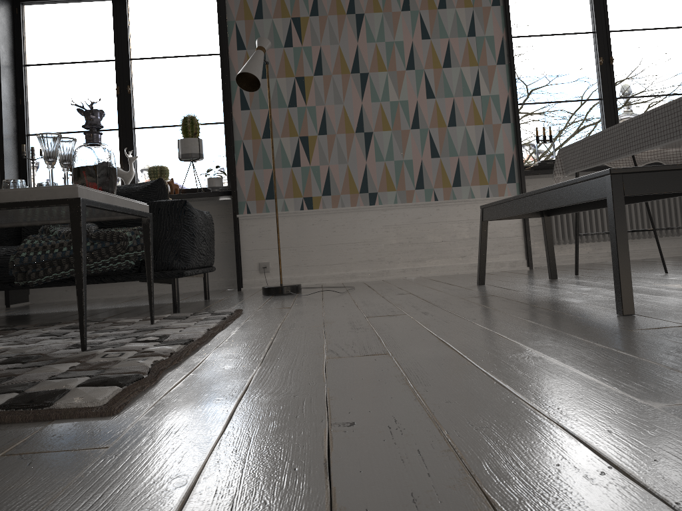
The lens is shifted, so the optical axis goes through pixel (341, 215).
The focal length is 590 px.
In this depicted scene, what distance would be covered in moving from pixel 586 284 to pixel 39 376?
252cm

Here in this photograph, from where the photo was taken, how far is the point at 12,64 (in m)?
4.84

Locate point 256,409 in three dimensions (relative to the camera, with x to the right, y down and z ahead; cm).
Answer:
(-14, 33, 100)

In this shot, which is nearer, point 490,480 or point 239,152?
point 490,480

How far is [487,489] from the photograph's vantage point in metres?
0.62

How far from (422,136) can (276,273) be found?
161cm

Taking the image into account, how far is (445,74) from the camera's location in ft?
15.8

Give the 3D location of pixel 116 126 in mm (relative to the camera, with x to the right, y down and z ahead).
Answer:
(-13531, -5350, 35578)

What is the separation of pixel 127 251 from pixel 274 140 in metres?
2.04

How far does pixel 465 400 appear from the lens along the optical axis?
0.98 meters

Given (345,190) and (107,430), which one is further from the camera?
(345,190)

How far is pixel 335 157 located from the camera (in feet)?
15.5

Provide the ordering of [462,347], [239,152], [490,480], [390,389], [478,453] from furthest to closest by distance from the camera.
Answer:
[239,152] → [462,347] → [390,389] → [478,453] → [490,480]

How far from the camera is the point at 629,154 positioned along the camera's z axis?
9.24 feet

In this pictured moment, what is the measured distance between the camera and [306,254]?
468cm

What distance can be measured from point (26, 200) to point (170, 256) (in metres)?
1.31

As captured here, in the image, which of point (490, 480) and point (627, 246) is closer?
point (490, 480)

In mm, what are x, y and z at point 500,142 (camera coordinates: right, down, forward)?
(1296, -596, 4788)

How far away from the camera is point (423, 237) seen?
186 inches

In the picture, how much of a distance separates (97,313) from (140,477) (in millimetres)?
2900

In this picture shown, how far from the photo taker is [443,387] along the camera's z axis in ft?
3.52

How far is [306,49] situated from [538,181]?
2264 mm

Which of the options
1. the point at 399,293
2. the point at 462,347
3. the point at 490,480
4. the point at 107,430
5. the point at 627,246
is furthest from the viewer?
the point at 399,293
